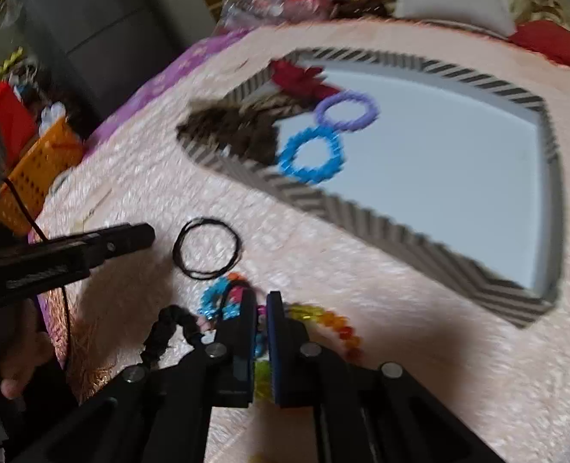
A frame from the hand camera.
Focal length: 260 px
Question: Depth comparison between the black scrunchie seen at (x=165, y=334) and the spot at pixel (x=383, y=178): which is farther?
Answer: The spot at pixel (x=383, y=178).

Question: Out of the spot at pixel (x=323, y=20) and the spot at pixel (x=201, y=217), which is closer in?
Answer: The spot at pixel (x=201, y=217).

Question: Of the two, the spot at pixel (x=250, y=57) and the spot at pixel (x=134, y=245), which is closest to the camera?
Answer: The spot at pixel (x=134, y=245).

Question: So how far away from us is the spot at pixel (x=106, y=211) in this picture?
Answer: About 0.279 metres.

Question: Find the distance between the spot at pixel (x=365, y=106) and the camera.
Answer: About 0.241 metres.

Question: Roughly how far is the black scrunchie seen at (x=165, y=334) from the spot at pixel (x=201, y=217) in the actual scene?
Answer: About 0.103 metres.

